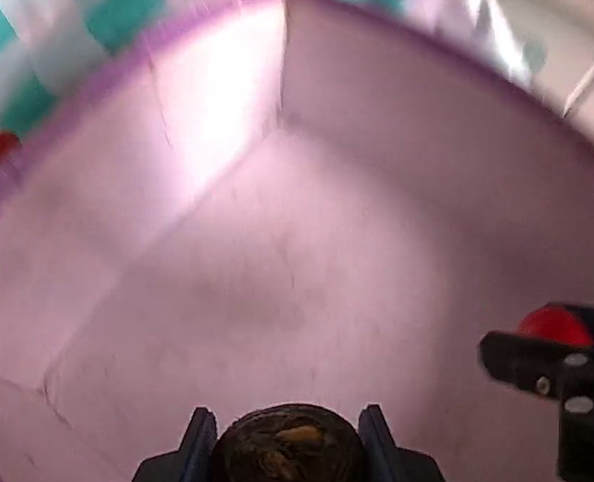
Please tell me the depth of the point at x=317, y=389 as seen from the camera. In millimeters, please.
221 mm.
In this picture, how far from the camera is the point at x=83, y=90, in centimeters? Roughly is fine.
16 cm.
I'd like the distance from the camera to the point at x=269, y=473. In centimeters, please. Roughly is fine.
9 cm.
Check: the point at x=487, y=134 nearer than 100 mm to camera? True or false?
False.
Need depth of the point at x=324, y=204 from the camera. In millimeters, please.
274 mm.
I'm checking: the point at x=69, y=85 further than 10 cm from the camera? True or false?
True.
